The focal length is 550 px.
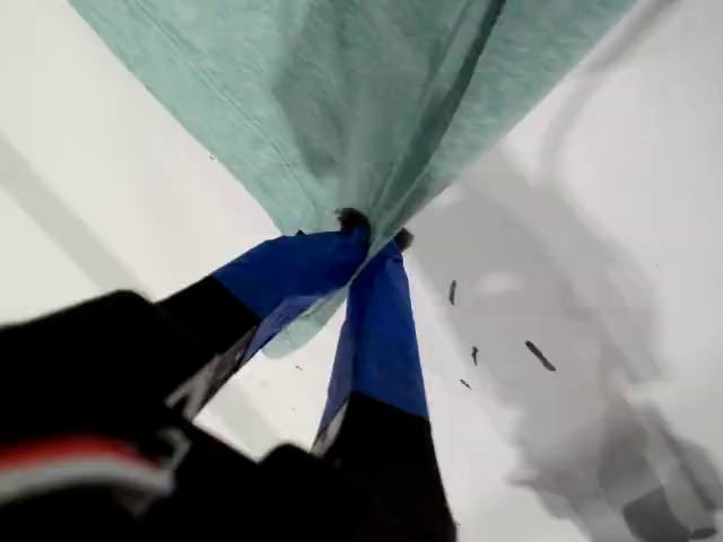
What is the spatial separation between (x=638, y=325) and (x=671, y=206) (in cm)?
4.6

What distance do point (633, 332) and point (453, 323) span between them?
63 mm

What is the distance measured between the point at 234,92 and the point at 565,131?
0.110 m

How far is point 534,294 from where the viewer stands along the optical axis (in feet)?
0.647

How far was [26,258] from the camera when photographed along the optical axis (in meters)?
0.312

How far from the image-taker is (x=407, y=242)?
0.203 metres

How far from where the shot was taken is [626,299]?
185 mm

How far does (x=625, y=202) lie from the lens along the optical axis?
16.8 centimetres

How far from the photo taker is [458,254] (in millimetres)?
200

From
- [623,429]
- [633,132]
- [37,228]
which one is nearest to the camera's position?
[633,132]

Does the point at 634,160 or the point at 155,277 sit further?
the point at 155,277

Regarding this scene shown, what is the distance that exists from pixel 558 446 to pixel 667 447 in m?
0.040

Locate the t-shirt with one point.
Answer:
(340,102)

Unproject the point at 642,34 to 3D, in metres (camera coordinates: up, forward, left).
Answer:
(0.061, 0.143, -0.073)

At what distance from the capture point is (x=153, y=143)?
233 mm

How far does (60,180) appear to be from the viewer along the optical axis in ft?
0.876

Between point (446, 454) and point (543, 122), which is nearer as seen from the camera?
point (543, 122)

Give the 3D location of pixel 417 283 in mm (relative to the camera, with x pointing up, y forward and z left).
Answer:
(-5, 214, -23)
